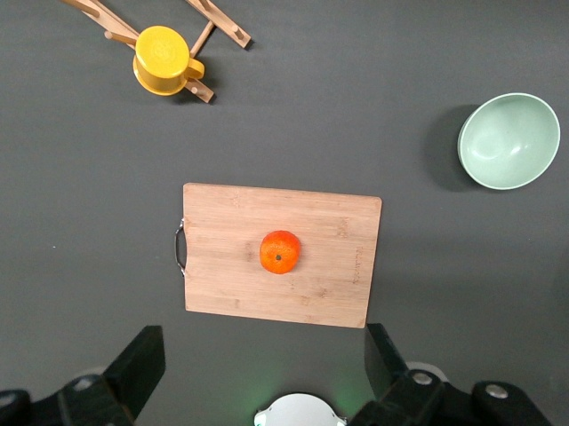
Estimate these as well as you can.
Question: Real dimensions only: which is smaller, the cutting board at (228, 219) or the pale green bowl at (508, 139)?
Answer: pale green bowl

Question: Someone wants to drag the pale green bowl at (508, 139) to the cutting board at (228, 219). Do they drag it right or left in the picture?
Answer: left

Question: Is the 5 cm opening of the gripper wide enough for the orange at (279, 252)? Answer yes or no.
Answer: no

